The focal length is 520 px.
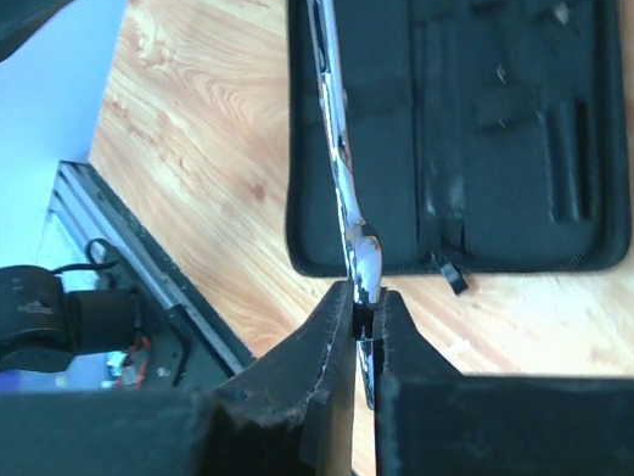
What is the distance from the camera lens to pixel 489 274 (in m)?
0.273

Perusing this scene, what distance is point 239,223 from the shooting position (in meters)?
0.450

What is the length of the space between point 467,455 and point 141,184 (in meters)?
0.594

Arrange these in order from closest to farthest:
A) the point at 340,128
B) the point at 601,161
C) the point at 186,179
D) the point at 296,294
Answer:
the point at 340,128 → the point at 601,161 → the point at 296,294 → the point at 186,179

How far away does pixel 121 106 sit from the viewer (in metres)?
0.633

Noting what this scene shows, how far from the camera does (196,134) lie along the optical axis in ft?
1.661

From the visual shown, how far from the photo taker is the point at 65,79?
0.717 meters

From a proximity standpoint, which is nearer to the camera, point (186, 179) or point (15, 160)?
point (186, 179)

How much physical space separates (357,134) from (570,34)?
0.138 meters

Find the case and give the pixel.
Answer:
(487, 101)

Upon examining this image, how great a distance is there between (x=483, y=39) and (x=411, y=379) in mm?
274

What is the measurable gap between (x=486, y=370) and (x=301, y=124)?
0.630 ft

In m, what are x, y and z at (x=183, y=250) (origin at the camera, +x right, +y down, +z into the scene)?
(-0.124, 0.011, 0.516)

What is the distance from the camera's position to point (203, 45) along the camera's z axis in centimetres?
50.4

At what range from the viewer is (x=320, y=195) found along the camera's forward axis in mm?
341

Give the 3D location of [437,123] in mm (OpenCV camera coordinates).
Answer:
(69, -66, 292)

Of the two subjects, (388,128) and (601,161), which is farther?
(388,128)

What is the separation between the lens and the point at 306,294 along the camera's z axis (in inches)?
15.21
